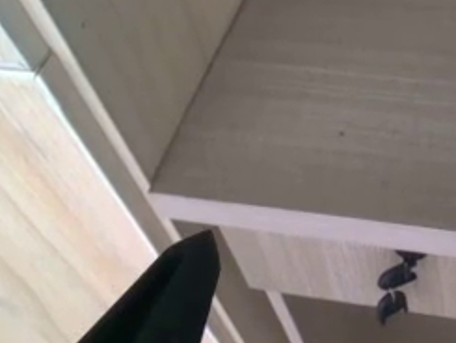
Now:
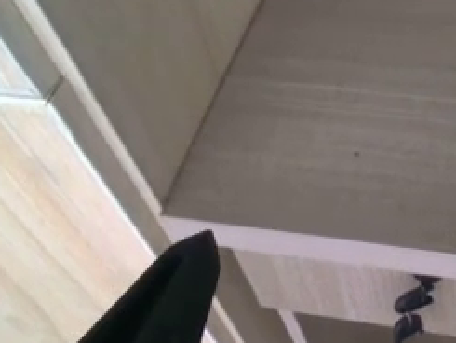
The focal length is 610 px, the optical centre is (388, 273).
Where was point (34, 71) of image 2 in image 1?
[23, 44]
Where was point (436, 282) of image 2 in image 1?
[420, 258]
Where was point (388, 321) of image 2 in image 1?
[372, 300]
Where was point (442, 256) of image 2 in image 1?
[425, 231]
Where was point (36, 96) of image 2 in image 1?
[25, 68]
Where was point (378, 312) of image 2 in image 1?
[364, 291]
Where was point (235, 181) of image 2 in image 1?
[222, 159]
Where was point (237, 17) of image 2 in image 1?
[225, 1]
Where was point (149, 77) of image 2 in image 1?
[137, 55]
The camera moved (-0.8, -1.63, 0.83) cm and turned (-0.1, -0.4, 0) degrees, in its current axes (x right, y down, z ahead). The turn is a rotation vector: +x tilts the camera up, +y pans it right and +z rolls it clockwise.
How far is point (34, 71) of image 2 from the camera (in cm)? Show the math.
In image 1: (23, 44)
Lens distortion: small
With the camera's turn undone = (23, 44) rotated by (0.1, 0.4, 0) degrees = (29, 44)
Parallax in y = 44 - 71 = -27 px
Pixels from centre = 44 - 273 = -229 px
Depth = (focal length * move down - pixels from centre * move ahead) / parallax = (610 * (-1.63) - (-229) * 0.83) / (-27) = (-994.3 - (-190.07)) / (-27) = -804.23 / (-27) = 29.8 cm
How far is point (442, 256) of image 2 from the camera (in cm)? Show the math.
In image 1: (425, 231)
Lens distortion: small
With the camera's turn undone = (425, 231) rotated by (0.1, 0.4, 0) degrees = (429, 230)
Parallax in y = 230 - 256 = -26 px
Pixels from centre = 230 - 273 = -43 px
Depth = (focal length * move down - pixels from centre * move ahead) / parallax = (610 * (-1.63) - (-43) * 0.83) / (-26) = (-994.3 - (-35.69)) / (-26) = -958.61 / (-26) = 36.9 cm
